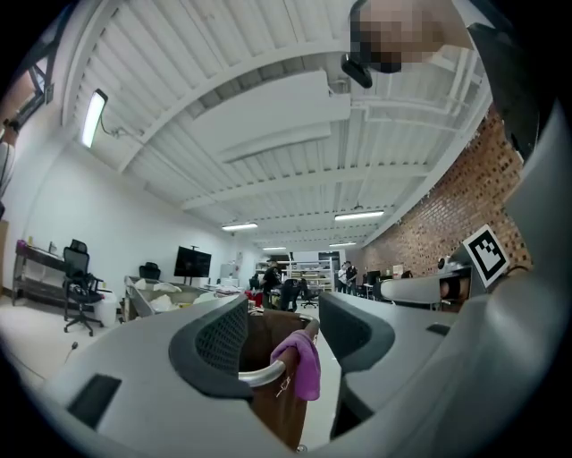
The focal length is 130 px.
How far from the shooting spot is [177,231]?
3.127 metres

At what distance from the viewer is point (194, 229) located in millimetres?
3717

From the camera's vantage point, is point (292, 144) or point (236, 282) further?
point (236, 282)

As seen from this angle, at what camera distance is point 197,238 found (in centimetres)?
382.6

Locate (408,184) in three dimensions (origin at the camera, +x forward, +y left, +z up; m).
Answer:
(2.410, -2.853, 0.981)

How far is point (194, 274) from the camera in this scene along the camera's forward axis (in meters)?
3.224

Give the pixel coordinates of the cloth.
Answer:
(304, 362)

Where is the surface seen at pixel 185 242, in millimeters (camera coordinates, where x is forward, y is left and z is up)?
(3359, 2890, -459)

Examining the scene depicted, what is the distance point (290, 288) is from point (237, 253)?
3379 mm

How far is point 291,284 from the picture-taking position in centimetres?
264.0

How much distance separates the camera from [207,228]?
4.270 m

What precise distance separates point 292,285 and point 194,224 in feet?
11.205

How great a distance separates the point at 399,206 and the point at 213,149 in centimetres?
444.6

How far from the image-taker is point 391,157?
6.075ft

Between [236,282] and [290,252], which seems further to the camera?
[290,252]

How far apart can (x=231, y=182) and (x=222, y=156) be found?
1036 mm

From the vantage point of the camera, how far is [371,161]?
5.941 ft

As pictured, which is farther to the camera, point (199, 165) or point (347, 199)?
point (347, 199)

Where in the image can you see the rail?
[261, 377]
